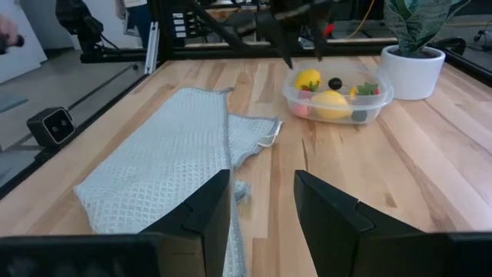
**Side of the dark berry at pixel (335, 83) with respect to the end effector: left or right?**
right

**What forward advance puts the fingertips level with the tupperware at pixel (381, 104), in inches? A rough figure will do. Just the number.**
10

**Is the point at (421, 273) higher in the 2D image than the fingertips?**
No

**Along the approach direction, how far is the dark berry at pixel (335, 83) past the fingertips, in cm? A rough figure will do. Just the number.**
38

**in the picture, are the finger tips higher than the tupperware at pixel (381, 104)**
No

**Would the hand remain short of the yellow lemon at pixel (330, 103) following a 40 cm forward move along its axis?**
No

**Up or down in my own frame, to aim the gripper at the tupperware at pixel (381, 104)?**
down

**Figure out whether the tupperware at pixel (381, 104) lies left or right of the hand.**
right

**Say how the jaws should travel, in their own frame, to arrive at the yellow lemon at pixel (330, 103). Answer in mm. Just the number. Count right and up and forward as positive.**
[+112, -24, +258]

